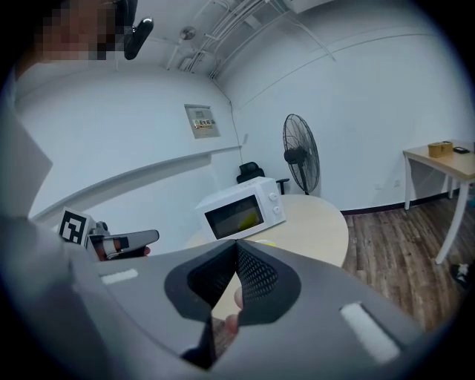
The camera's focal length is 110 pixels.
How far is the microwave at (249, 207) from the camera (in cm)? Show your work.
Real size ≈ 43.1 cm
Edges: (201, 225), (280, 196)
Apparent size = √((280 − 201)² + (225 − 196)²) = 84 px
Depth = focal length × real size / apparent size = 110 × 43.1 / 84 = 56.4 cm
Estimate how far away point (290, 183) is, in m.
1.621
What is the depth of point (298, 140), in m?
0.964
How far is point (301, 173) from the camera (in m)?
1.087
